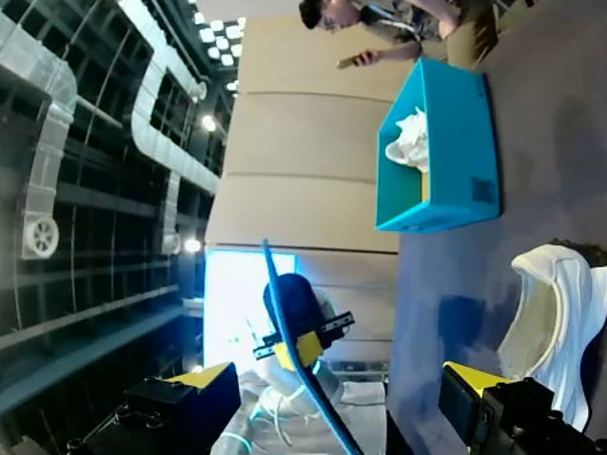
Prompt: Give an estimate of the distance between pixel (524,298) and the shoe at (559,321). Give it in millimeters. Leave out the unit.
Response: 64

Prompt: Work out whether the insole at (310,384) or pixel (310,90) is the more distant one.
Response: pixel (310,90)

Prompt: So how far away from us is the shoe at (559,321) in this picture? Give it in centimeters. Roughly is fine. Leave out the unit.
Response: 17

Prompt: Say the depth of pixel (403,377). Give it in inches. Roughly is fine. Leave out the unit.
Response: 31

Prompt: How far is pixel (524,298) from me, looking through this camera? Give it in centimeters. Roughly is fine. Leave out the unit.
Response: 23

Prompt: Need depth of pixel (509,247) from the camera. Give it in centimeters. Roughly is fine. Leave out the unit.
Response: 36

